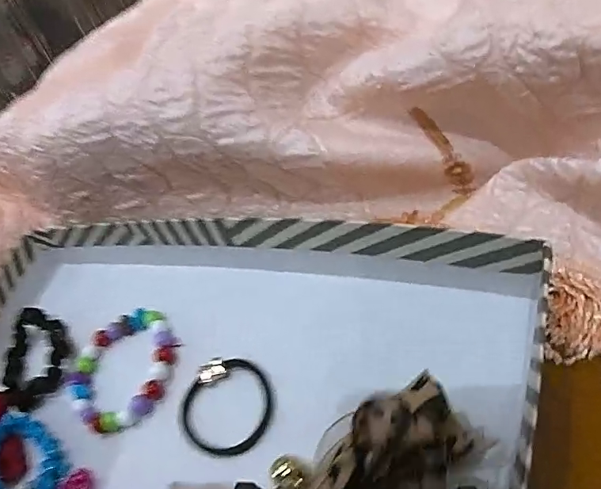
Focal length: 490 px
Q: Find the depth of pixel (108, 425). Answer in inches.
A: Pixel (108, 425) appears at a camera distance of 8.2 in.
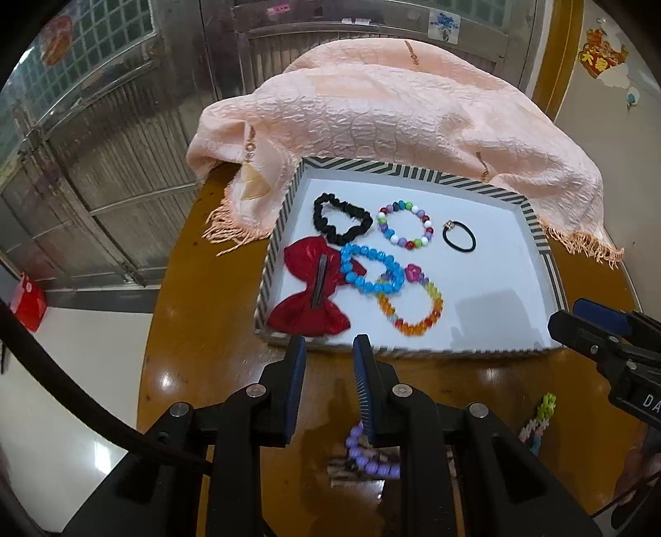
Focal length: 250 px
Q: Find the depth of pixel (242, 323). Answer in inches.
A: Pixel (242, 323) appears at a camera distance of 9.0 in.
